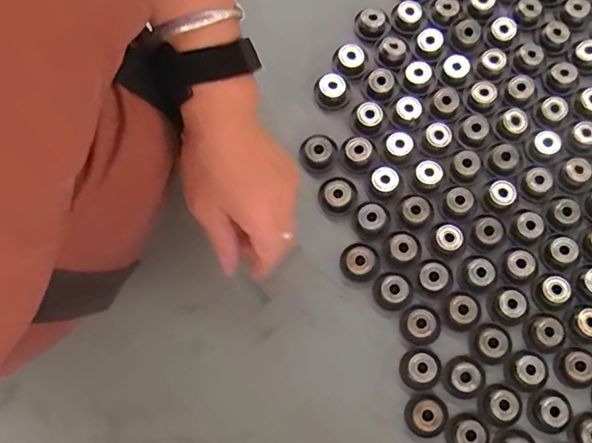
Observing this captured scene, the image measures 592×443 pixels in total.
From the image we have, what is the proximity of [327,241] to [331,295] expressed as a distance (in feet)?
0.148

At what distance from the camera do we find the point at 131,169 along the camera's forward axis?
331 mm

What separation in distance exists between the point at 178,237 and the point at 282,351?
11.4 centimetres

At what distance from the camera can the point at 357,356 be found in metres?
0.389

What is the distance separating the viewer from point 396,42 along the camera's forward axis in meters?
0.458

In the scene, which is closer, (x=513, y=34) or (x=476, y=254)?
(x=476, y=254)

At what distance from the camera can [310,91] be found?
463 millimetres

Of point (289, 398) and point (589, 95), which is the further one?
point (589, 95)

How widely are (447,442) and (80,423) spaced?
27.2 centimetres

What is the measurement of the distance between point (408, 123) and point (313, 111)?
8.5 cm

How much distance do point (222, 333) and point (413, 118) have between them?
23.8cm

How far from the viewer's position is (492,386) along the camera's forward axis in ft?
1.210

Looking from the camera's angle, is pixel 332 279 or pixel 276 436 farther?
pixel 332 279

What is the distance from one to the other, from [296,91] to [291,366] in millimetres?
240

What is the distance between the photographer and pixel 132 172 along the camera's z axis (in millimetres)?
332

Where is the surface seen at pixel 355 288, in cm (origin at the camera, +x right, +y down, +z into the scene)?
(4.8, 5.4, 40.5)

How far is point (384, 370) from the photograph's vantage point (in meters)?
0.385

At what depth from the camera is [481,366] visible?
372 millimetres

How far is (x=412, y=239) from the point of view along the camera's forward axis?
40.5 cm

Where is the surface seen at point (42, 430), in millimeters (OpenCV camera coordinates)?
(-182, 153, 386)

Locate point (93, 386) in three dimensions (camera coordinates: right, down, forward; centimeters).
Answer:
(-14.8, 12.3, 39.1)
